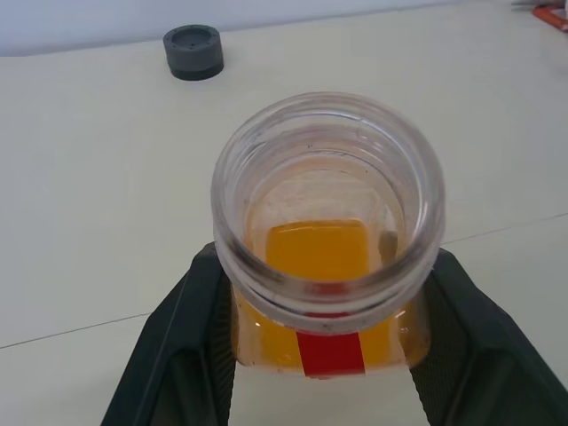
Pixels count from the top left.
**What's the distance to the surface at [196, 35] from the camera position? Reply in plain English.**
It's 40.9 centimetres away.

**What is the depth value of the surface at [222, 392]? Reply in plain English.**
Close to 6.8 centimetres.

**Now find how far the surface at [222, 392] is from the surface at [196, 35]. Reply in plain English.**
I get 42.9 centimetres.

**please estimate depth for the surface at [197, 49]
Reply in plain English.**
It's roughly 37.8 centimetres from the lens.

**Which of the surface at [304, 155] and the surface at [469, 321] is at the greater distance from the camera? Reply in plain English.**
Farther: the surface at [304, 155]

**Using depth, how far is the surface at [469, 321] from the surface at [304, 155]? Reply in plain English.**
Somewhere around 4.8 centimetres.

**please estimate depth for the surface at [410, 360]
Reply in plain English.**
It's 7.0 centimetres away.

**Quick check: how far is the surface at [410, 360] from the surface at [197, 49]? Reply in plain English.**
Somewhere around 39.1 centimetres.

